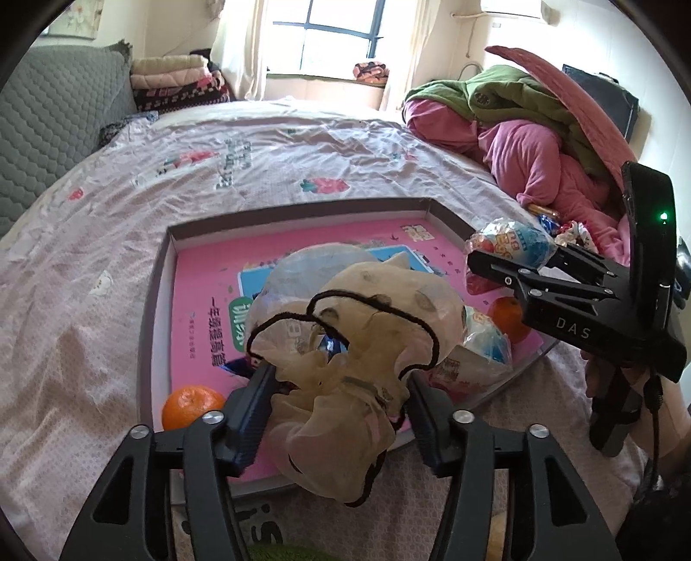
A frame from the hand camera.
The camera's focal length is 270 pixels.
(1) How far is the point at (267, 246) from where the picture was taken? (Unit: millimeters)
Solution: 239 mm.
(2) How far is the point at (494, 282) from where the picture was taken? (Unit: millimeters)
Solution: 160 mm.
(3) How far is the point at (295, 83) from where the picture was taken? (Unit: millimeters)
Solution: 1981 mm.
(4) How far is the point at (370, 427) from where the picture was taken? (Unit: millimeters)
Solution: 86 mm.
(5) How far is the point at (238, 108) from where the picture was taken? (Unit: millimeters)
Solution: 952 mm.
